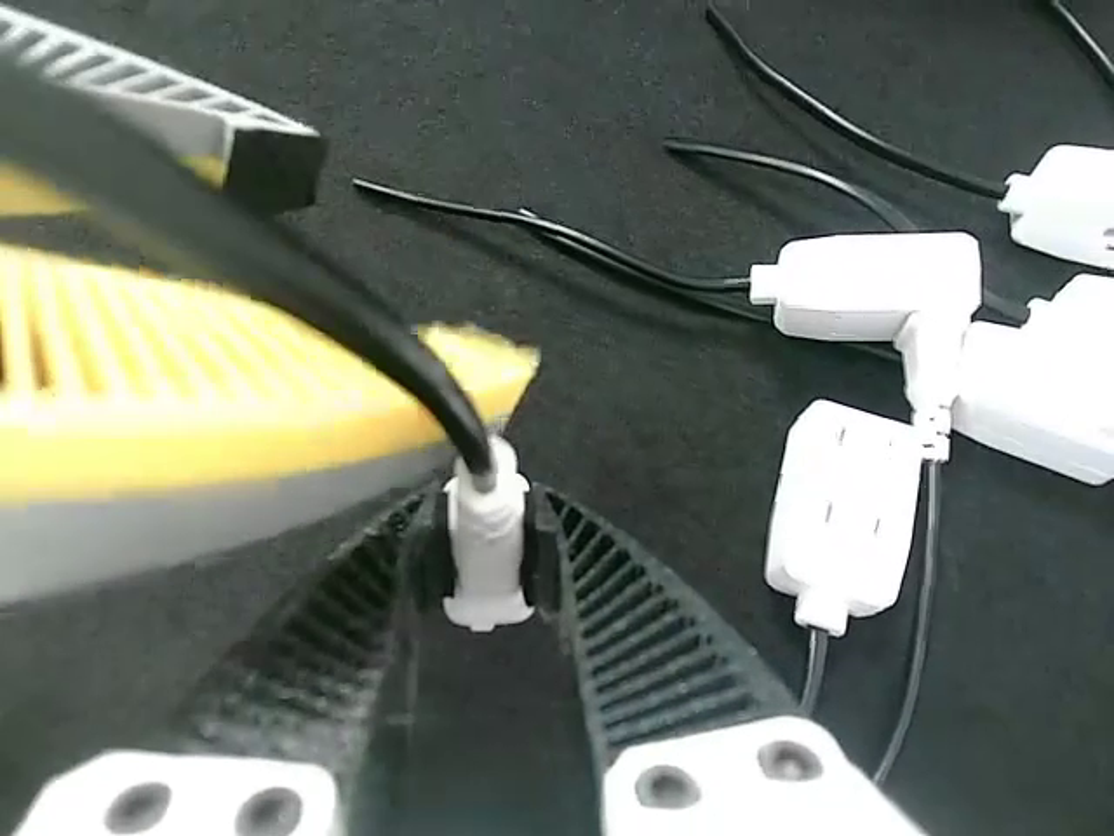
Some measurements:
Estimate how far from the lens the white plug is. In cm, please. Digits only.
12.5
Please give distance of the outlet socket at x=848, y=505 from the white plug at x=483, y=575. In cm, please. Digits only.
10.8
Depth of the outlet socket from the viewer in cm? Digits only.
19.3
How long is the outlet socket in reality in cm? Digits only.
5.6
